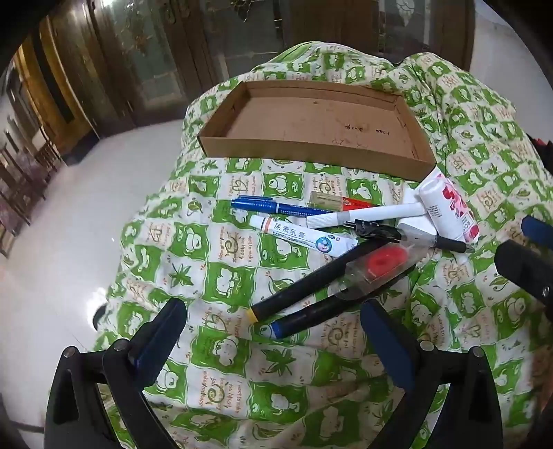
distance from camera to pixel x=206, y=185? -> approx. 27.8 centimetres
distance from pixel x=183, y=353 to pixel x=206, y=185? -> approx. 21.3 centimetres
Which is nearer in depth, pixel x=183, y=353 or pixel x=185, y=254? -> pixel x=183, y=353
